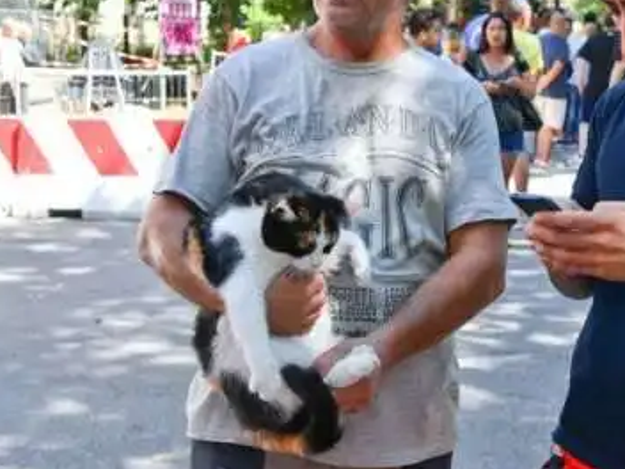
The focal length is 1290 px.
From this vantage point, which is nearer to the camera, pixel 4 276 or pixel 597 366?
pixel 597 366

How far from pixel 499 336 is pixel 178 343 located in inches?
66.2

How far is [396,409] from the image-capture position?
245 centimetres

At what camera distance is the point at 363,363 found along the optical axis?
7.34 feet

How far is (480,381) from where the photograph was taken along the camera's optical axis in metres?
6.00

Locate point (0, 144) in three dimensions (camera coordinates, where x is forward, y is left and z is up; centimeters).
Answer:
(1118, 266, 77)

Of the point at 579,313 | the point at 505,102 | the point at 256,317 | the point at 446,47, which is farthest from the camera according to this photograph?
the point at 446,47

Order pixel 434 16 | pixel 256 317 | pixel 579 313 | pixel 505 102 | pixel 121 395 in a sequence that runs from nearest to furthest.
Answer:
pixel 256 317 → pixel 121 395 → pixel 579 313 → pixel 505 102 → pixel 434 16

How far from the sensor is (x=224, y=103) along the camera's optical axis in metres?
2.47

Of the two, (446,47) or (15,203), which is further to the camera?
(446,47)

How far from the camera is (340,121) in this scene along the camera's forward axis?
7.94 feet

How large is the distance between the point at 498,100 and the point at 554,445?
292 inches

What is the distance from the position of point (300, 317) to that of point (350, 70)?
1.67ft

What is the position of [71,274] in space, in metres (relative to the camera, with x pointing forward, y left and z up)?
(8.53, 1.56, -0.26)

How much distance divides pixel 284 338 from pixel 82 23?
24581mm

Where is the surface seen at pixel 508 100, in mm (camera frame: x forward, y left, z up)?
(9829, -1504, 1028)

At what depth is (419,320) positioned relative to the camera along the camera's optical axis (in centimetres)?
232

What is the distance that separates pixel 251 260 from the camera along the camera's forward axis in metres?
2.17

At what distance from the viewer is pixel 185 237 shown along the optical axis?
2.36m

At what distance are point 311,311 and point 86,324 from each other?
5090mm

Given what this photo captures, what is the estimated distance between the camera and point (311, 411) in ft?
7.30

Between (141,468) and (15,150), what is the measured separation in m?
6.77

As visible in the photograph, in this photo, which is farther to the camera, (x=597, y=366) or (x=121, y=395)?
(x=121, y=395)
